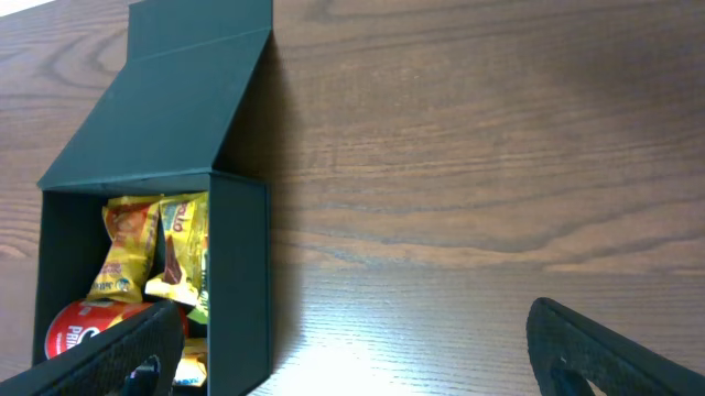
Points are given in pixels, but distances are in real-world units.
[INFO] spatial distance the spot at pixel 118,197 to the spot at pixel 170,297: 129 millimeters.
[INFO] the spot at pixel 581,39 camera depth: 271 millimeters.
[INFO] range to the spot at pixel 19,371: 432 millimeters.
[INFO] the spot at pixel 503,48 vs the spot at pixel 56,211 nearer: The spot at pixel 503,48.
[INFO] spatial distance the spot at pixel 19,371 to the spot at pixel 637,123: 686 millimeters.
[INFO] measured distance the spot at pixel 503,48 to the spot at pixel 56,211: 432 millimeters.
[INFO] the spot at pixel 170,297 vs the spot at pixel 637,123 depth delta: 75 millimeters.
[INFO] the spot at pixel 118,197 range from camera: 374 millimeters.
